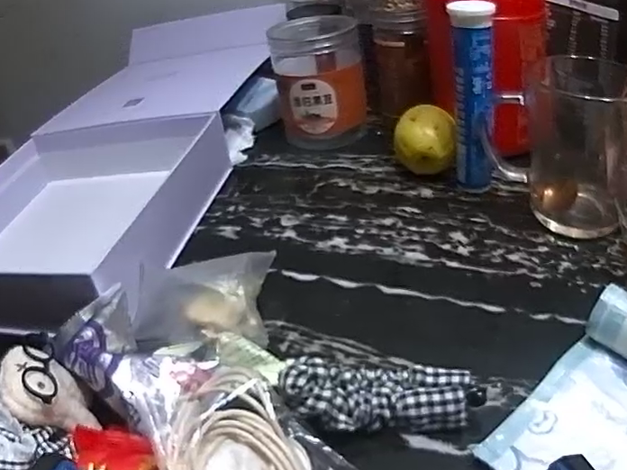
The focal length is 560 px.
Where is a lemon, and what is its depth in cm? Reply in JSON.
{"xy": [424, 139], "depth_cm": 41.1}
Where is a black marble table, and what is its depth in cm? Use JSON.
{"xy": [415, 256], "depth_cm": 36.9}
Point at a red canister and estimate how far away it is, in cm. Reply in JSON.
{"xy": [520, 34], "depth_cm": 37.2}
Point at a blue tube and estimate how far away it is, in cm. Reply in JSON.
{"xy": [474, 94], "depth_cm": 36.3}
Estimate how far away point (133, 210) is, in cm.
46.8
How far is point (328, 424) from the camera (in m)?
0.262
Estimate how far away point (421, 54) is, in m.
0.456
